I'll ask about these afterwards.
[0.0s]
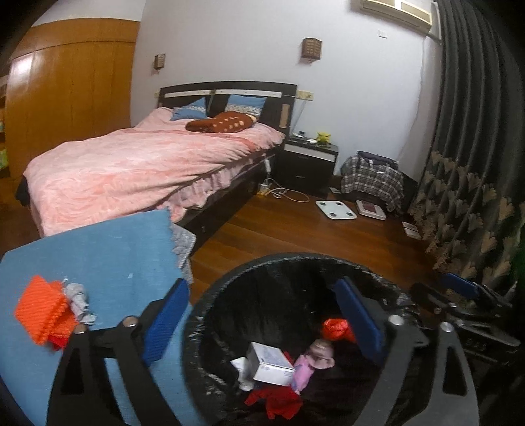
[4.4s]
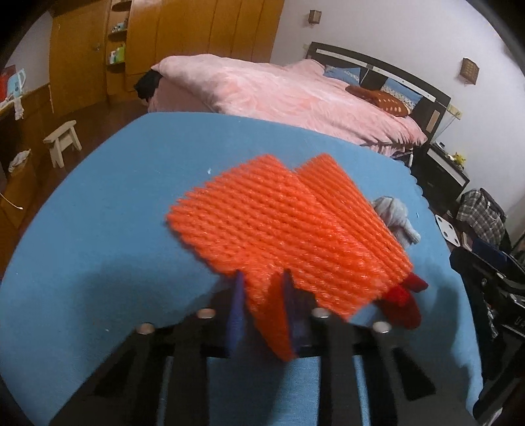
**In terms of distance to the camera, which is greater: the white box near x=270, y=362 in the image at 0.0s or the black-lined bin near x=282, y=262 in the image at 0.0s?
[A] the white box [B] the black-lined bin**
B

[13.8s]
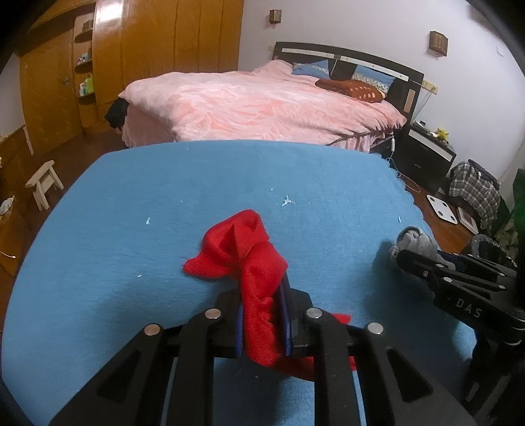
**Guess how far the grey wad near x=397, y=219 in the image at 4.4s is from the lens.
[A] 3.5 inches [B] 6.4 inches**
B

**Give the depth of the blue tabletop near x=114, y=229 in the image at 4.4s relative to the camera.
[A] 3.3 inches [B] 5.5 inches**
B

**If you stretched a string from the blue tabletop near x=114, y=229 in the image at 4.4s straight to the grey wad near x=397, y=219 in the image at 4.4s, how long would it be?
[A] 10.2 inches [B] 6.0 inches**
A

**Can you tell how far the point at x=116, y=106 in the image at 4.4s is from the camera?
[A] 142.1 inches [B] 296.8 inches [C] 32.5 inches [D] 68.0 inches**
D

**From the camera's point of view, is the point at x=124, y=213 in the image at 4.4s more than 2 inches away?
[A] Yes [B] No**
A

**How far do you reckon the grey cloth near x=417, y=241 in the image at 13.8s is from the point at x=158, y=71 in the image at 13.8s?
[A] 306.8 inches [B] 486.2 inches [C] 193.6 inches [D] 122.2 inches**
D

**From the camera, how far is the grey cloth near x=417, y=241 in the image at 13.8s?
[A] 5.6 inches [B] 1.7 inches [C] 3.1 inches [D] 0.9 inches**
A

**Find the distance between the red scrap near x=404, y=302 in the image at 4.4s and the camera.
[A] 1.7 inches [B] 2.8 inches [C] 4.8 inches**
C

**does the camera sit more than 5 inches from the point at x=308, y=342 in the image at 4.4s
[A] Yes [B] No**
B

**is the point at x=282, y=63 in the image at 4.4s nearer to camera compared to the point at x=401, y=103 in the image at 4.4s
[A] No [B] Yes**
A

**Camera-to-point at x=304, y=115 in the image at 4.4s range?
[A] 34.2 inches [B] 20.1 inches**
B

